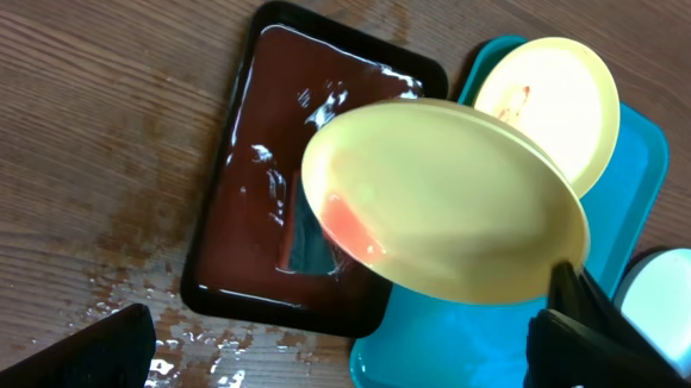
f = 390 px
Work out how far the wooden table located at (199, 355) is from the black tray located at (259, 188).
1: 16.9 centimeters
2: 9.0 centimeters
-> 1
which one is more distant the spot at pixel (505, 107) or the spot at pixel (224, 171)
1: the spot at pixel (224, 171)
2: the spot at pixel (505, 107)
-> 2
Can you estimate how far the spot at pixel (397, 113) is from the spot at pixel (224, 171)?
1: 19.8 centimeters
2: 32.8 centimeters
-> 1
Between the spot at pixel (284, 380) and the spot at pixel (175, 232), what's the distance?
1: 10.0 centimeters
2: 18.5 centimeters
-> 2
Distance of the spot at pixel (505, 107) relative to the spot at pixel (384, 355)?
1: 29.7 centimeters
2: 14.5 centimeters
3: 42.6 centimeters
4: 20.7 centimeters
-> 1
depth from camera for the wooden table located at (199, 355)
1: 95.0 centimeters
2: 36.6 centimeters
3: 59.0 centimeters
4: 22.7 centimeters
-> 2
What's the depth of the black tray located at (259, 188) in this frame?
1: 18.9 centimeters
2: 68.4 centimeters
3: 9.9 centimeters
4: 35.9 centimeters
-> 4
